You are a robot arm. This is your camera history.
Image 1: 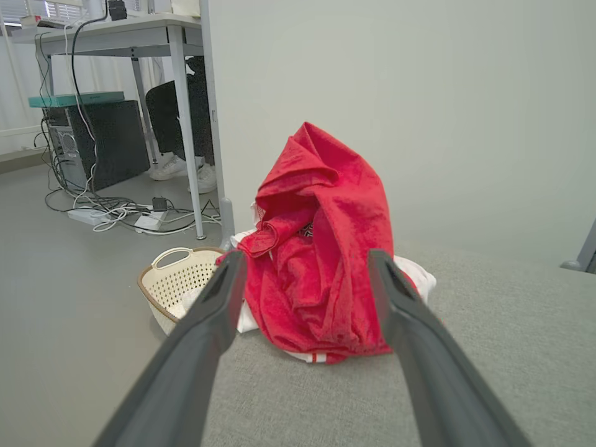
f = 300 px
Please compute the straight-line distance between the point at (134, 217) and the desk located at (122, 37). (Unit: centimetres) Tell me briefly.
~73.5 cm
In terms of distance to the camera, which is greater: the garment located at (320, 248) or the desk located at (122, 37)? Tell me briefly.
The desk, by depth.
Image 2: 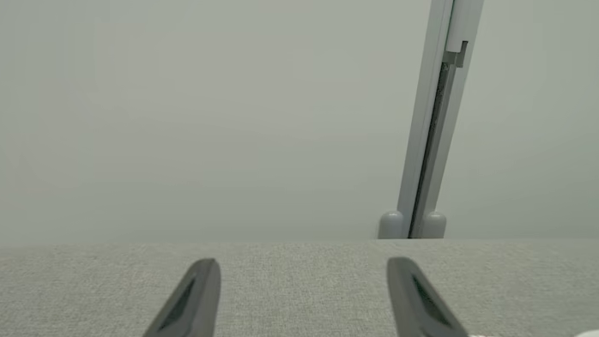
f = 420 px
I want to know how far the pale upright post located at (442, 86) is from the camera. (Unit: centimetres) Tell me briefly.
Approximately 65.0 cm.
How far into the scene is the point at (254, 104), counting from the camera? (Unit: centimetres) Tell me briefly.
Its depth is about 62.9 cm.
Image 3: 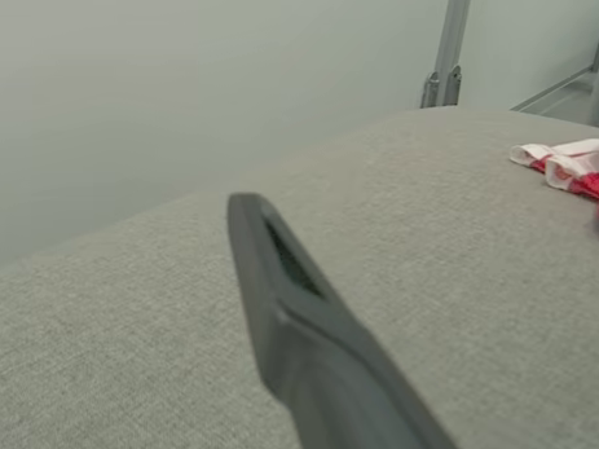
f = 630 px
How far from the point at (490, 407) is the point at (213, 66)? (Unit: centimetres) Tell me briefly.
60.5 cm or so.
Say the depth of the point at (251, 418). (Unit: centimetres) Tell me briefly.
Roughly 21.9 cm from the viewpoint.
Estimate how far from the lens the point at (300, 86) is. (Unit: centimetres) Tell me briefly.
Roughly 93.3 cm.
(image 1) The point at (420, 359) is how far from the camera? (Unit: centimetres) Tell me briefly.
6.6 cm, roughly.
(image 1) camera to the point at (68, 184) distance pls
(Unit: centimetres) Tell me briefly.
Looks like 173.3 cm.
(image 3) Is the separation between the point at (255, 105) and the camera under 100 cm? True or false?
true
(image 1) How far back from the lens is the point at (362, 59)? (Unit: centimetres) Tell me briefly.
The point at (362, 59) sits about 71.1 cm away.
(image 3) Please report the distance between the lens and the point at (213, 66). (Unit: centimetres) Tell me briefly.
I'd estimate 77.1 cm.
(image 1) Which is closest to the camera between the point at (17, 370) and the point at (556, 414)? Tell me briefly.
The point at (556, 414), I think.
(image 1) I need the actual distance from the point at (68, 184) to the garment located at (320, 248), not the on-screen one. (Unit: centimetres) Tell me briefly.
Best guess: 198.2 cm.
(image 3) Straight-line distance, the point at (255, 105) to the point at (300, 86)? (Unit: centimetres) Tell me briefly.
~9.7 cm
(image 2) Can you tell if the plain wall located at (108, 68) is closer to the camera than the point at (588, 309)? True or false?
false
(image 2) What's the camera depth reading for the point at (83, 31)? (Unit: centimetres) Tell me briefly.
The depth is 58.5 cm.
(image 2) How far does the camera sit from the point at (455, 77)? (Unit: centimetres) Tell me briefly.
I'd estimate 63.1 cm.
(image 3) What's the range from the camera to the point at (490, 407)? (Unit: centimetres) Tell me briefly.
24.9 cm or so.
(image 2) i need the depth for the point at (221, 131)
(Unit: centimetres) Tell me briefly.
Roughly 64.0 cm.
